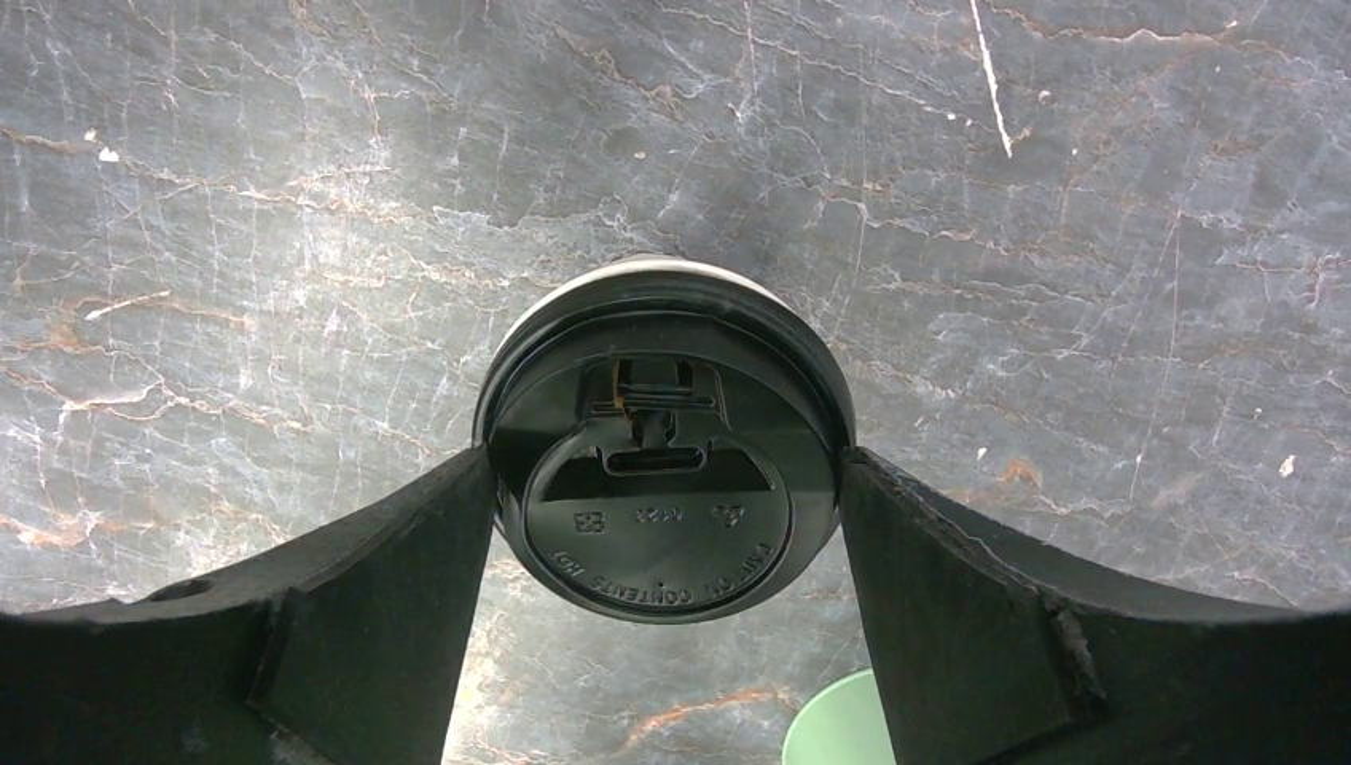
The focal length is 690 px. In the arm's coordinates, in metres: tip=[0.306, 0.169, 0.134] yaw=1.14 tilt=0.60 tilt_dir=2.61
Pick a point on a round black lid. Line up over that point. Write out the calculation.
Round black lid: at (661, 477)
Spot straight below the gripper: (664, 462)
Error right in the picture ≈ -0.001 m
Error up in the picture ≈ -0.003 m
Picture right, in the arm's axes = (cos(yaw), sin(yaw)) = (cos(1.14), sin(1.14)) = (0.418, 0.909)
Picture up, in the arm's axes = (-sin(yaw), cos(yaw)) = (-0.909, 0.418)
Move = error right × picture right + error up × picture up = -0.001 × (0.418, 0.909) + (-0.003) × (-0.909, 0.418) = (0.002, -0.002) m
Target = tip + move = (0.306, 0.169) + (0.002, -0.002) = (0.308, 0.167) m
Length of the move = √(0.002² + (-0.002)²) = 0.003 m
Lined up already (within 0.02 m)? 0.003 < 0.02, so yes
